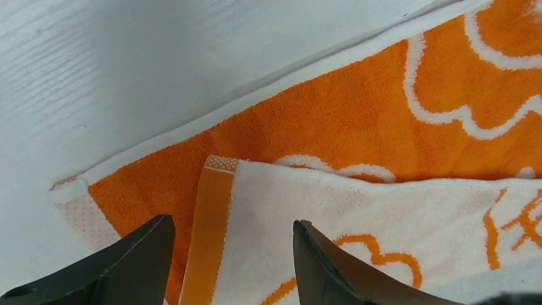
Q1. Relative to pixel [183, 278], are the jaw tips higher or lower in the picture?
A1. higher

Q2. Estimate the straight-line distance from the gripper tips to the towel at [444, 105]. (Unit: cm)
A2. 12.2 centimeters

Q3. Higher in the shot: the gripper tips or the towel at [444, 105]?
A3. the towel at [444, 105]

